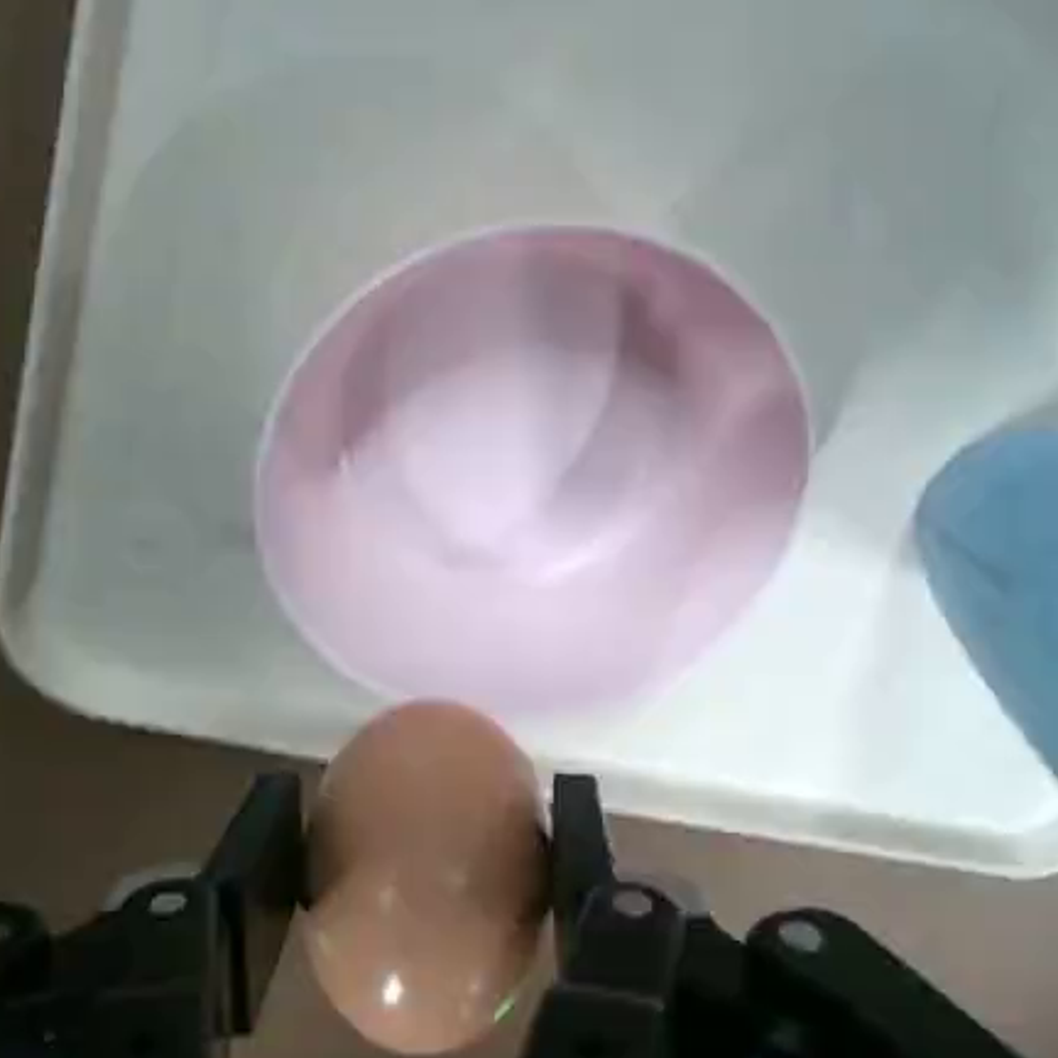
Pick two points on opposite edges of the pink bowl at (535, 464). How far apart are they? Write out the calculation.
True span ≈ 13.4 cm
Edge pixels: (276, 410), (791, 529)
Span in pixels = √((791 − 276)² + (529 − 410)²) = 529 px
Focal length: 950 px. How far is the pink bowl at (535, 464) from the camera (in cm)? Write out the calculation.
Distance = focal length × true span ÷ span in pixels = 950 × 13.4 ÷ 529 = 24.1 cm
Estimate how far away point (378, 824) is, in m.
0.141
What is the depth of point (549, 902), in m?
0.147
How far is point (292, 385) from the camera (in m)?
0.231
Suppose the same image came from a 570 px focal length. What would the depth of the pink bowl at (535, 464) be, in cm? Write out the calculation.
Distance = focal length × true span ÷ span in pixels = 570 × 13.4 ÷ 529 = 14.4 cm
